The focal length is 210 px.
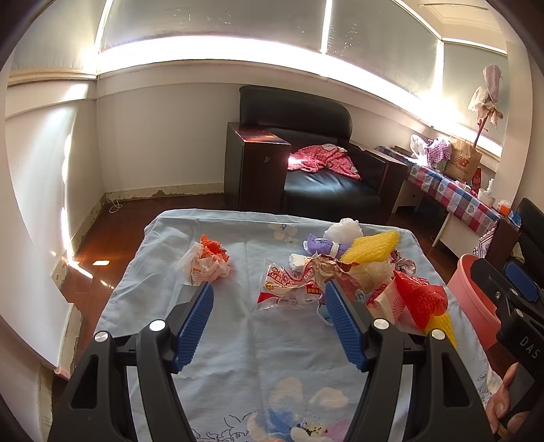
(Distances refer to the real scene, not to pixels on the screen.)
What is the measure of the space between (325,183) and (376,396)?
0.970 metres

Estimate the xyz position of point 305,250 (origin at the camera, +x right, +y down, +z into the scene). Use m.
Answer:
(0.055, 0.029, 0.326)

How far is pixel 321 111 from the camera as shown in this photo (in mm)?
1166

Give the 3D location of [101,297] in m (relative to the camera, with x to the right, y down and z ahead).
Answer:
(-0.691, 0.270, 0.619)

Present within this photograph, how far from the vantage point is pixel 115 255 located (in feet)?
2.700

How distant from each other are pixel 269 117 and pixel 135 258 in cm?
111.3

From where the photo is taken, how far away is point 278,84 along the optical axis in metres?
1.096

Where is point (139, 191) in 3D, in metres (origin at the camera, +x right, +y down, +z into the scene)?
(-0.928, -0.283, 1.271)

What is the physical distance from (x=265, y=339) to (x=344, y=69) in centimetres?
168.4

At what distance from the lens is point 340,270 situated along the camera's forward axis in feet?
0.679

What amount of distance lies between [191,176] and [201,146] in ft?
0.741

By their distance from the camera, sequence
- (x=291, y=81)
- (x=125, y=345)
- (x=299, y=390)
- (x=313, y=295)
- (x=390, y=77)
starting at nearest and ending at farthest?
(x=125, y=345)
(x=299, y=390)
(x=313, y=295)
(x=291, y=81)
(x=390, y=77)

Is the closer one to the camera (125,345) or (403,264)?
(125,345)

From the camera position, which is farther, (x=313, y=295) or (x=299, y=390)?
(x=313, y=295)

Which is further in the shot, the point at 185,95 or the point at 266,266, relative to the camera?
the point at 185,95

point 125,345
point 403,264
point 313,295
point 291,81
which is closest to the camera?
point 125,345

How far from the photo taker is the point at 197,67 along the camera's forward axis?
88.9 cm

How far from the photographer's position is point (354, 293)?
209 mm

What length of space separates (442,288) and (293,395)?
0.242 meters

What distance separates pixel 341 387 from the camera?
154 mm

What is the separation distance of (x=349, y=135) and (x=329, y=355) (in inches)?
56.83

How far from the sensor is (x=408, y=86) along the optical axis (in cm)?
127.9

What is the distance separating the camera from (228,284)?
249 mm
